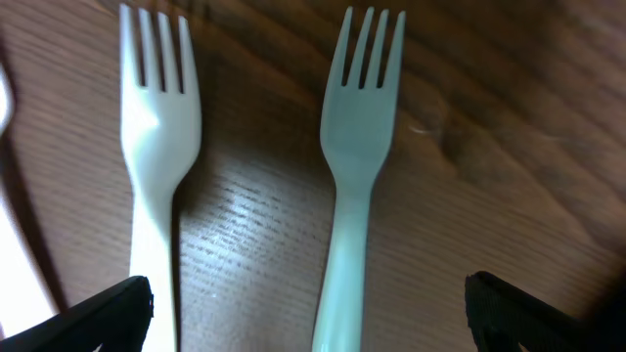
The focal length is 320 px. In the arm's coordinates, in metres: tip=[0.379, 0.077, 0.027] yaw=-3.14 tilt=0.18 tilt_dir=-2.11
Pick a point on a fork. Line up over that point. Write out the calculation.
Fork: pixel (359, 108)
Where the gripper would land: (304, 231)
Gap right in the image: about 0.019 m
Gap up in the image: about 0.050 m
Image right, in the arm's axes = (cos(yaw), sin(yaw)) = (cos(-3.14), sin(-3.14)) = (-1.000, -0.002)
Image up, in the arm's axes = (-sin(yaw), cos(yaw)) = (0.002, -1.000)
Move = gap right * image right + gap up * image up = 0.019 * (-1.000, -0.002) + 0.050 * (0.002, -1.000) = (-0.019, -0.050) m
Goal = tip + move = (0.379, 0.077) + (-0.019, -0.050) = (0.360, 0.027) m
Length of the move = sqrt((-0.019)^2 + (-0.050)^2) = 0.053 m
Lined up to begin with (within 0.02 m)? 0.053 >= 0.02, so no
